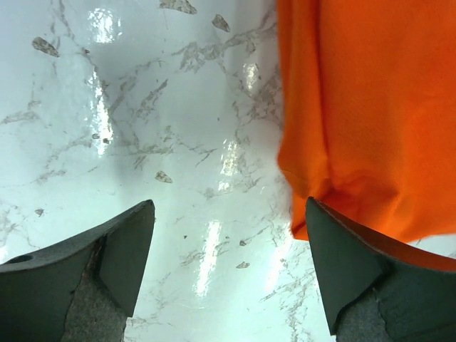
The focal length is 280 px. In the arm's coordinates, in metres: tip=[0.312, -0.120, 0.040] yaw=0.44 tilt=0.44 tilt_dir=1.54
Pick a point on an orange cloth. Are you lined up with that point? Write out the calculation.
Orange cloth: pixel (368, 147)
Spot straight below the gripper: (218, 177)
Gap right in the image ≈ 0.073 m
Gap up in the image ≈ 0.030 m
Image right, in the arm's axes = (cos(yaw), sin(yaw)) = (cos(0.44), sin(0.44)) = (0.905, 0.426)
Image up, in the arm's axes = (-sin(yaw), cos(yaw)) = (-0.426, 0.905)
Move = gap right × image right + gap up × image up = 0.073 × (0.905, 0.426) + 0.030 × (-0.426, 0.905) = (0.053, 0.058) m
Goal = tip + move = (0.312, -0.120) + (0.053, 0.058) = (0.365, -0.062) m
Distance to move = √(0.053² + 0.058²) = 0.079 m
Lined up (within 0.02 m)? 0.079 ≥ 0.02, so no
